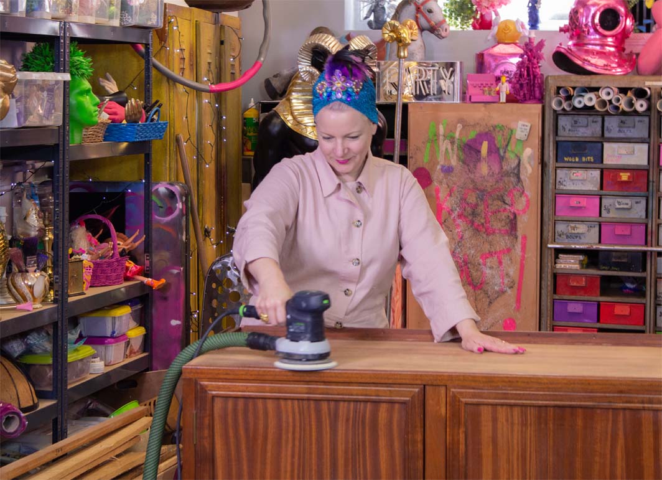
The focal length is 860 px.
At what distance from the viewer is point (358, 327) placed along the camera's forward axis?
6.72 ft

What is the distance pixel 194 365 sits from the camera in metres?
1.59

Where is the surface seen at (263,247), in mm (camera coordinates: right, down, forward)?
(-145, 16, 1833)

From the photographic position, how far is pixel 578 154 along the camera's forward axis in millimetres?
4664

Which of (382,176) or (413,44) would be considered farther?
(413,44)

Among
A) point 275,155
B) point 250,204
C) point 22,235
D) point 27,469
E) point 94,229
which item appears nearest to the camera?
point 250,204

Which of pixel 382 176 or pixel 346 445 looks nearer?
pixel 346 445

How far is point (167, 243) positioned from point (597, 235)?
7.87ft

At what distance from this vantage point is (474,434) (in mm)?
1529

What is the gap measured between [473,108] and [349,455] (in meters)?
3.42

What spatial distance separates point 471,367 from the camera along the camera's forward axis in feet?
5.25

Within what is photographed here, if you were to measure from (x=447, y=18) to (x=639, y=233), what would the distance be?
1774 mm

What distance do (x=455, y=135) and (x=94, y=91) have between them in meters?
1.99

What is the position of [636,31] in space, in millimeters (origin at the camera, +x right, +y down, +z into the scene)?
(1810, -1234, 5066)

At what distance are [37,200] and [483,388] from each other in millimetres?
1953

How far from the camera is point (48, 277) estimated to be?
112 inches

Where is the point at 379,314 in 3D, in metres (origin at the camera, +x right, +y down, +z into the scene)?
(0.13, 0.19, 2.25)

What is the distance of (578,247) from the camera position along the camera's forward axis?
4648mm

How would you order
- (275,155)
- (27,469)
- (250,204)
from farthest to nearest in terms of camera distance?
1. (275,155)
2. (27,469)
3. (250,204)

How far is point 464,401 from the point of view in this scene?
153 cm

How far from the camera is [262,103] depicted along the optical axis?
4750 millimetres

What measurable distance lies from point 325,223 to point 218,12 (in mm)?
2556

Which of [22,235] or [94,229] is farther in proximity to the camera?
[94,229]
